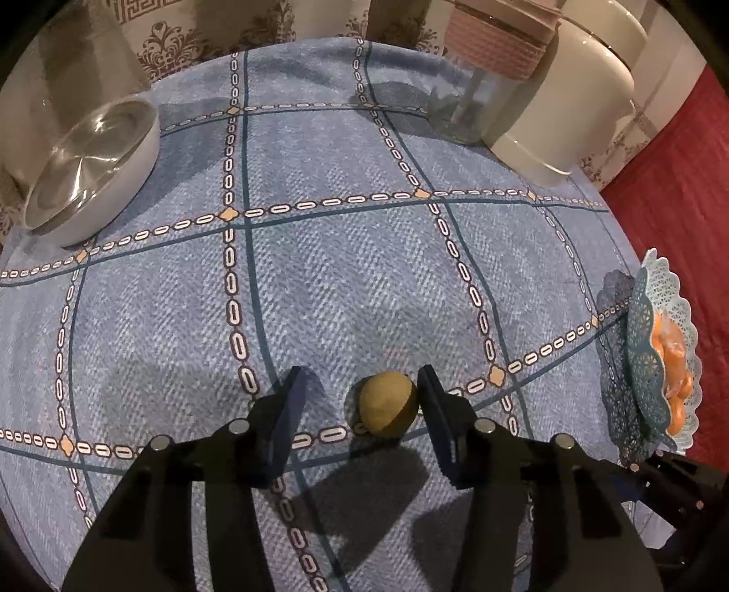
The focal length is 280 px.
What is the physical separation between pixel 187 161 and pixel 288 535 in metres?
0.25

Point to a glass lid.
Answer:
(91, 169)

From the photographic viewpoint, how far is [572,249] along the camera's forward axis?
0.20 meters

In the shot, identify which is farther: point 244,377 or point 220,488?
point 244,377

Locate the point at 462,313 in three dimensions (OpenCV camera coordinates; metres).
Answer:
(0.056, 0.007, 0.150)

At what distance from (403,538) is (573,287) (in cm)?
21.5

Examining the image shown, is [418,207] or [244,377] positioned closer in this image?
[244,377]

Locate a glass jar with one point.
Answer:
(479, 100)

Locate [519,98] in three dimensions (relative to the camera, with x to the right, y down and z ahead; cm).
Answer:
(15.1, -19.3, 18.5)

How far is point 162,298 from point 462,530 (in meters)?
0.20

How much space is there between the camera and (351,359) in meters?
0.13

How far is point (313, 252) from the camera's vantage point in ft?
0.49

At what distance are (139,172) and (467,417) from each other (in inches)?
9.54

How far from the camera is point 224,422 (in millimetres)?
108

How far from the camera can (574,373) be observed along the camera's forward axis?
153 millimetres

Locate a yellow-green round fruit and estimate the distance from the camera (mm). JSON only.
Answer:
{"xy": [388, 403], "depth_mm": 105}

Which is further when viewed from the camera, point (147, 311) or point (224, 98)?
point (224, 98)

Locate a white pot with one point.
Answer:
(570, 114)

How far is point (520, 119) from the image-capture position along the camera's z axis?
0.20m

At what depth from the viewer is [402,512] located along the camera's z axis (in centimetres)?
10.6

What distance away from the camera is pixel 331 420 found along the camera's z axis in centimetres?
12.0
